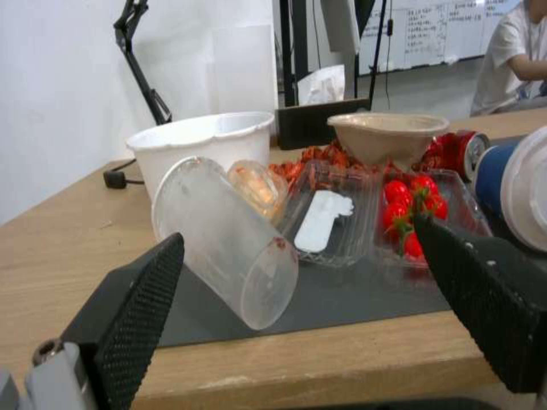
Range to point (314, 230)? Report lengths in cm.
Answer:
Approximately 30.6 centimetres.
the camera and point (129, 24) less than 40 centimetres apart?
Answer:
No
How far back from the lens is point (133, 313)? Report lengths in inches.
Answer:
I'd estimate 3.2 inches.
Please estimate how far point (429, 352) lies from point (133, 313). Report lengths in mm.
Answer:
Looks like 187 millimetres.
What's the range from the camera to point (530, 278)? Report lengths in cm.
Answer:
I'd say 7.3 centimetres.
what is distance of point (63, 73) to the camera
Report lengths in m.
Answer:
It's about 0.706 metres away.
